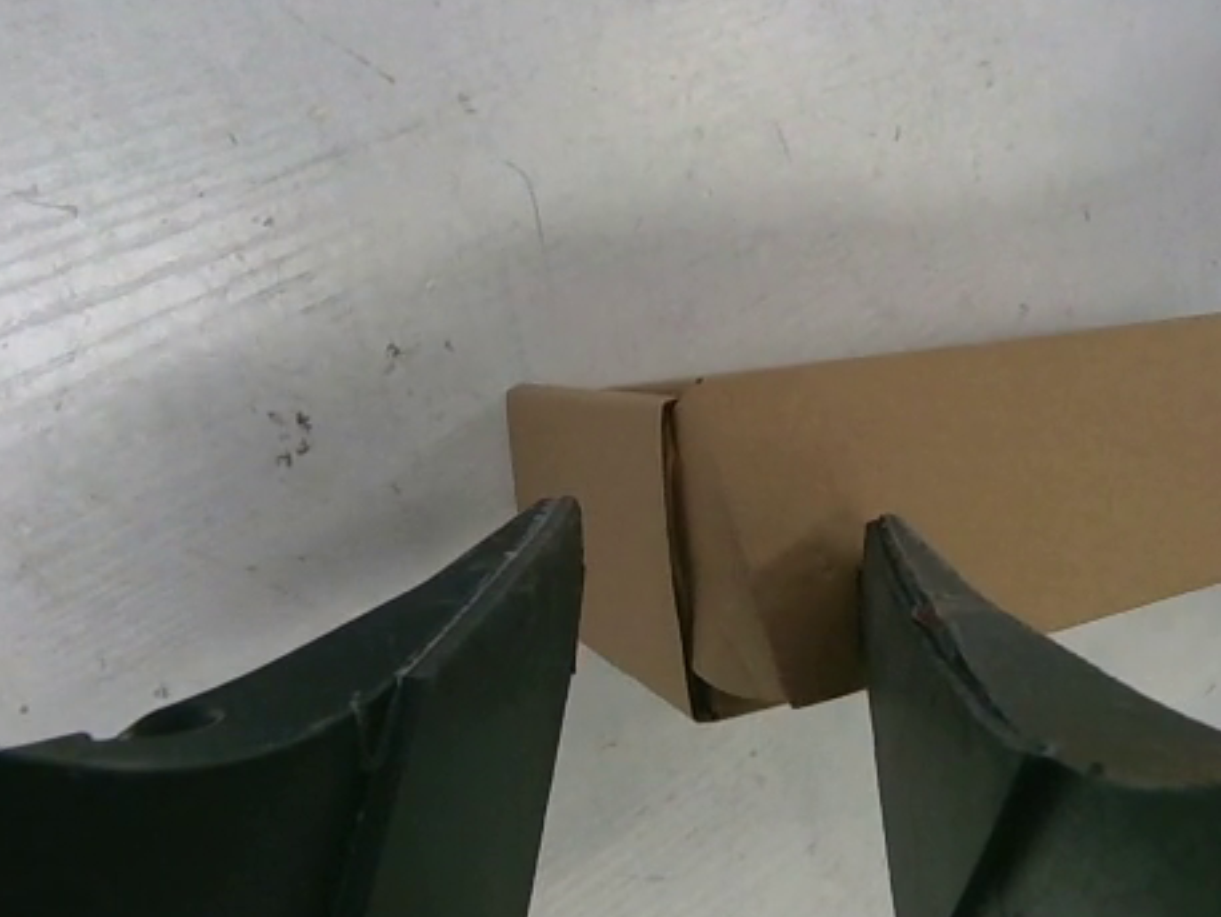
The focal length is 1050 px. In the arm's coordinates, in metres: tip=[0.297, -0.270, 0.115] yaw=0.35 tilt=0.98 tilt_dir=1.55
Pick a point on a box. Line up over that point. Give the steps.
Box: pixel (1105, 473)
Where the gripper would land: (643, 514)
Error right in the picture ≈ 0.083 m
Error up in the picture ≈ 0.006 m
Picture right, in the arm's axes = (cos(yaw), sin(yaw)) = (cos(0.35), sin(0.35)) = (0.939, 0.343)
Picture up, in the arm's axes = (-sin(yaw), cos(yaw)) = (-0.343, 0.939)
Move = error right × picture right + error up × picture up = 0.083 × (0.939, 0.343) + 0.006 × (-0.343, 0.939) = (0.076, 0.034) m
New position = tip + move = (0.297, -0.270) + (0.076, 0.034) = (0.373, -0.236) m
Length of the move = √(0.076² + 0.034²) = 0.083 m
Lined up before moving (within 0.02 m)? 0.083 ≥ 0.02, so no
